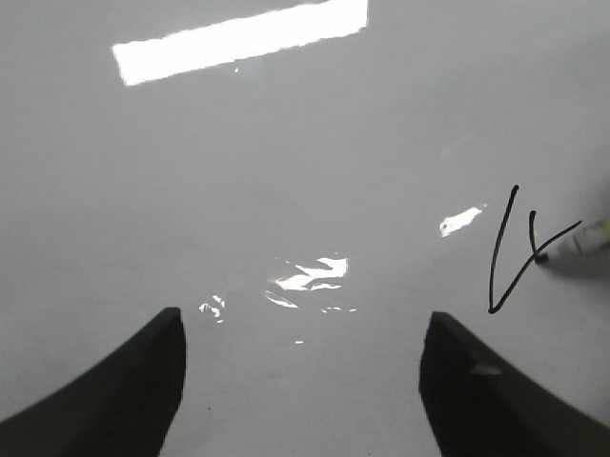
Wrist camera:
<question>From the wrist camera, does the marker show up left or right of the gripper? Format: JSON</question>
<answer>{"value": "right"}</answer>
<question>how far do the fingers have to go forward to get to the marker
In cm, please. Format: JSON</question>
<answer>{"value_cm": 13.0}</answer>
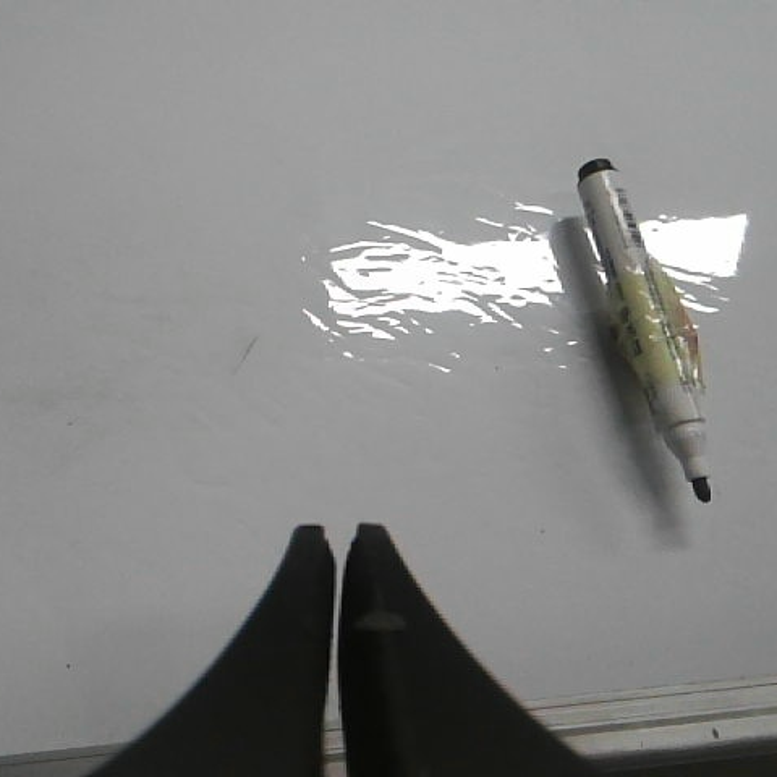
<question>From the wrist camera, does the marker show up left or right of the gripper? Format: JSON</question>
<answer>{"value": "right"}</answer>
<question>how far do the fingers have to go forward to get to the marker
In cm, please. Format: JSON</question>
<answer>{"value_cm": 16.1}</answer>
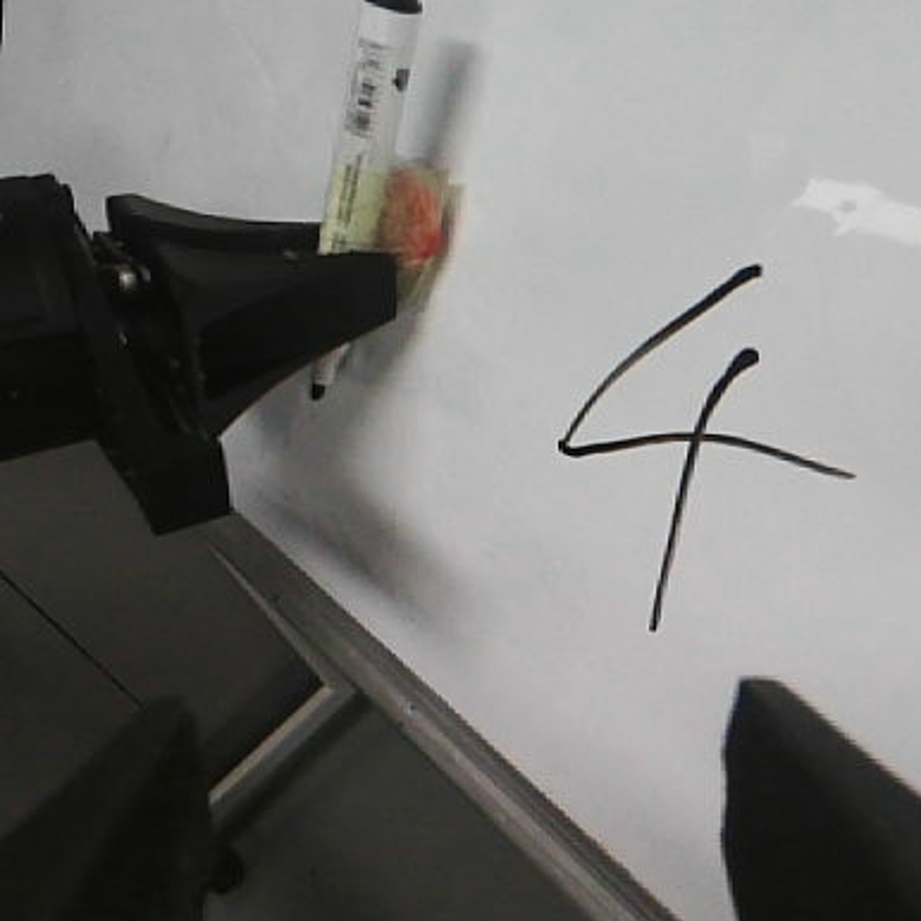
<question>From the wrist camera, does the marker show up left or right of the gripper? Format: JSON</question>
<answer>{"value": "left"}</answer>
<question>how far do the fingers have to go forward to get to the marker
In cm, please. Format: JSON</question>
<answer>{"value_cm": 22.5}</answer>
